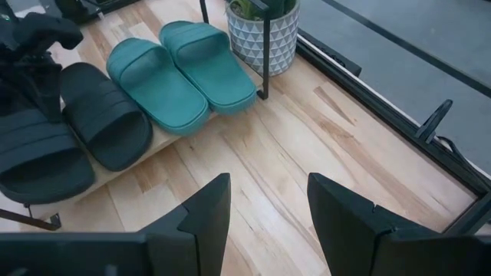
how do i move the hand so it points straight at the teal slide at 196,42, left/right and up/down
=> left by 95 mm / up by 61 mm
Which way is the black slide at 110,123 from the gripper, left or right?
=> left
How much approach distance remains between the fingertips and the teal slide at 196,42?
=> roughly 358 mm
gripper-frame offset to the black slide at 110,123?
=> left by 204 mm / down by 48 mm / forward by 241 mm
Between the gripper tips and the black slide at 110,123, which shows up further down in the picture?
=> the gripper tips
